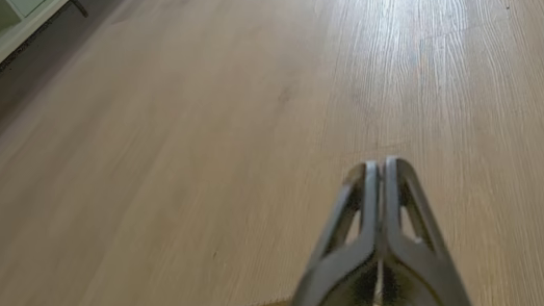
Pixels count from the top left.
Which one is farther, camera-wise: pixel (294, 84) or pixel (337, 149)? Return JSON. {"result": "pixel (294, 84)"}
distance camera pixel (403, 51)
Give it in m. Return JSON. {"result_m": 0.980}
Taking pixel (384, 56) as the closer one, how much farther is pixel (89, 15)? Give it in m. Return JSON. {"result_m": 1.050}
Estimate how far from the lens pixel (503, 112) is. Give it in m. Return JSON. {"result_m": 0.746}
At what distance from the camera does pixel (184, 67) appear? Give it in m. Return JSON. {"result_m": 1.353}
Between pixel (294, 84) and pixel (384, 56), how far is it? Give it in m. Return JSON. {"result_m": 0.193}
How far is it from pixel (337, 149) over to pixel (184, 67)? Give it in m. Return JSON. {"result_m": 0.626}
